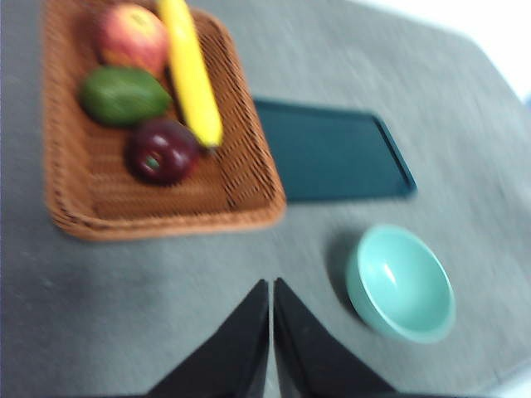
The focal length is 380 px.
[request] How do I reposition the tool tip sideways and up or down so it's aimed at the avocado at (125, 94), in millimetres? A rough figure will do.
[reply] left: 134 / up: 40
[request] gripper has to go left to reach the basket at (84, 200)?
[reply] yep
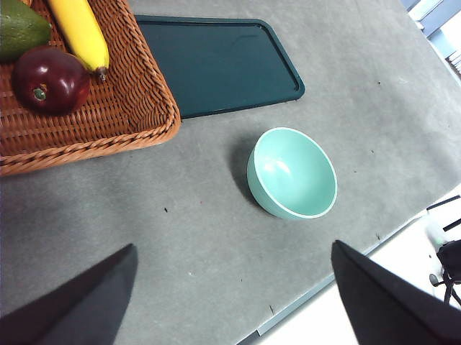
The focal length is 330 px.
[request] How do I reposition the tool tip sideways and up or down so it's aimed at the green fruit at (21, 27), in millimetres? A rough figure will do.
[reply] left: 201 / up: 92
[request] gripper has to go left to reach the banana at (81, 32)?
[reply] yep
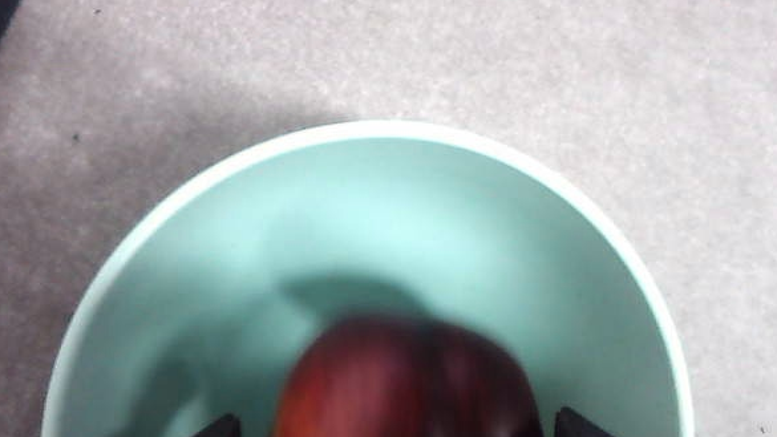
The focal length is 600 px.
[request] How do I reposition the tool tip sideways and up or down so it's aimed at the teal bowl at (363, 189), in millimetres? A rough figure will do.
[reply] left: 9 / up: 43
